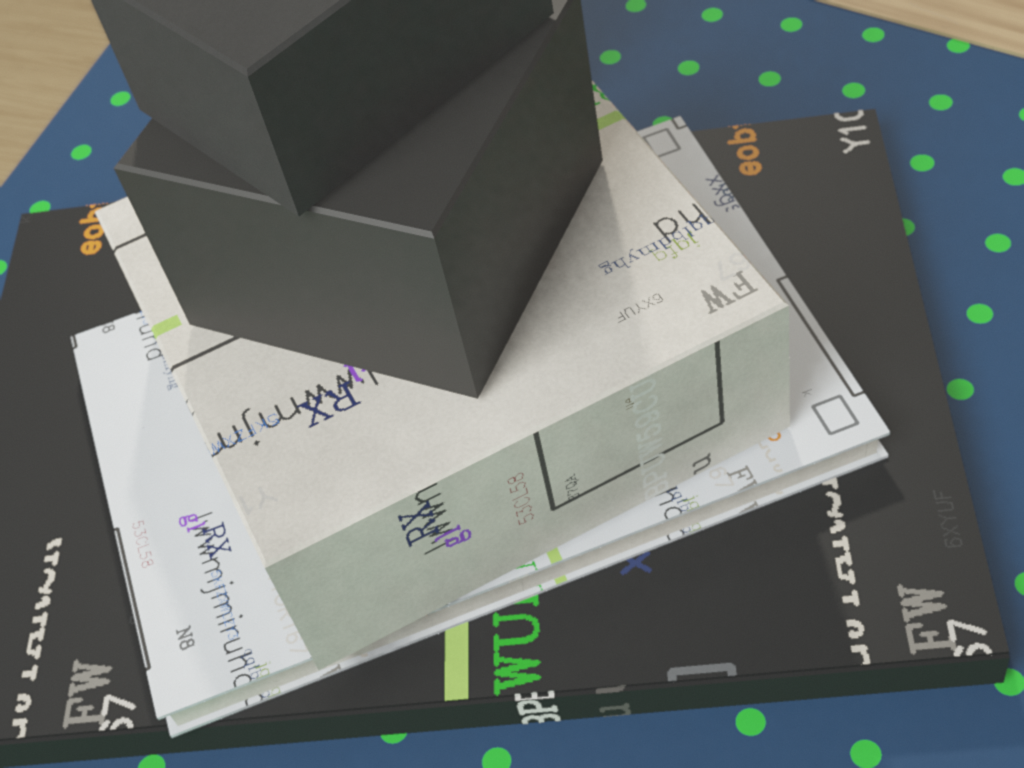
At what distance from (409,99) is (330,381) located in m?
0.066

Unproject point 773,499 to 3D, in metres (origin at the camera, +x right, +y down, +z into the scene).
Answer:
(0.060, 0.026, 0.351)

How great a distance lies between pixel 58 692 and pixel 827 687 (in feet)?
0.564

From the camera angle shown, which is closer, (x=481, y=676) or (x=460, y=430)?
(x=460, y=430)

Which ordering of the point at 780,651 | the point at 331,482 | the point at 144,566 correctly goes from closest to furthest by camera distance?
the point at 331,482 < the point at 780,651 < the point at 144,566

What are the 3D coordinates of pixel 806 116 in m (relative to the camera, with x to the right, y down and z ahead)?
(0.085, -0.077, 0.445)

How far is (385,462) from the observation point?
12.09 inches

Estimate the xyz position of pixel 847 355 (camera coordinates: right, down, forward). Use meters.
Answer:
(0.082, -0.007, 0.374)

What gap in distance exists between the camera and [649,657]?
333 millimetres

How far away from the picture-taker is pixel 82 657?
13.93 inches

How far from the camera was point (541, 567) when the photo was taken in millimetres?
339

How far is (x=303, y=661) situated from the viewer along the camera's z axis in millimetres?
333

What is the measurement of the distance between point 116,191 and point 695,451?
0.219 meters

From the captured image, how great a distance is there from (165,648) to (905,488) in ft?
0.557

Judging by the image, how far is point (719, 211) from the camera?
1.300 ft

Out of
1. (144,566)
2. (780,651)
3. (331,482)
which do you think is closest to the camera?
(331,482)

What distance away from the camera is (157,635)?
0.343 meters

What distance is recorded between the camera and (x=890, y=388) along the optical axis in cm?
36.7

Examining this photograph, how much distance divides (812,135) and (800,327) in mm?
77

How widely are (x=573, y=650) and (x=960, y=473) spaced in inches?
3.82

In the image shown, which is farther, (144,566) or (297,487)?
(144,566)

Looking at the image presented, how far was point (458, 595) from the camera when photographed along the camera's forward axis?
335 mm

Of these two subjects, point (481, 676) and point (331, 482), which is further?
point (481, 676)
